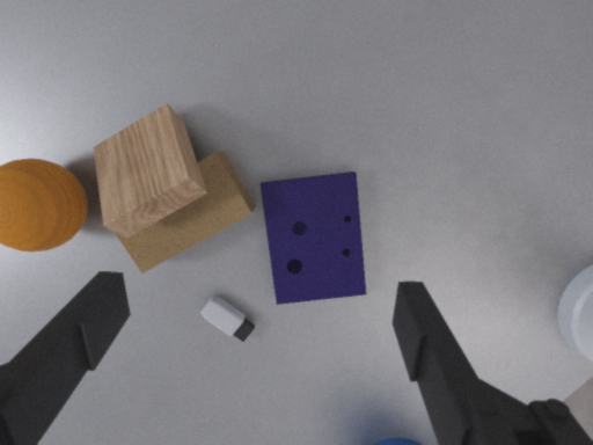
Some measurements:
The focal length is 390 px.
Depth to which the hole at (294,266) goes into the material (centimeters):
1.1
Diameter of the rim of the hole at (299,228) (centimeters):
1.1
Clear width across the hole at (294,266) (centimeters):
1.3
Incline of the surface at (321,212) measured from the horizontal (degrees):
0
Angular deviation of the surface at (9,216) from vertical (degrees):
82
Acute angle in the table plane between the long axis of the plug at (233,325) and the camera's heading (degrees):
52
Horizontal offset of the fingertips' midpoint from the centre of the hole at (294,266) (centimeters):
4.7
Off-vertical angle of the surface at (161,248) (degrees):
90
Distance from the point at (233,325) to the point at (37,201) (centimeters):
16.7
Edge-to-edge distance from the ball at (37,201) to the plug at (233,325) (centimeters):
11.1
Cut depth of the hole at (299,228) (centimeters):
0.6
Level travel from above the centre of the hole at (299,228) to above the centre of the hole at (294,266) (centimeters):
3.2
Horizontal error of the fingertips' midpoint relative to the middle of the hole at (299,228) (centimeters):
2.1
